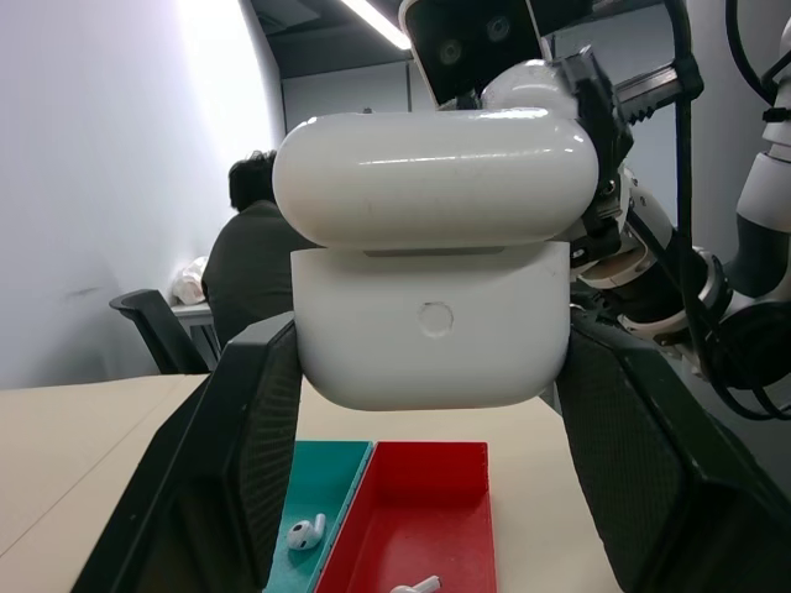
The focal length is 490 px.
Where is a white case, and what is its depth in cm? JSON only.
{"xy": [433, 264], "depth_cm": 8.3}
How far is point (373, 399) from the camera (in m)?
0.088
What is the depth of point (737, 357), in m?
0.274
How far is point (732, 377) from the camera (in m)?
0.277
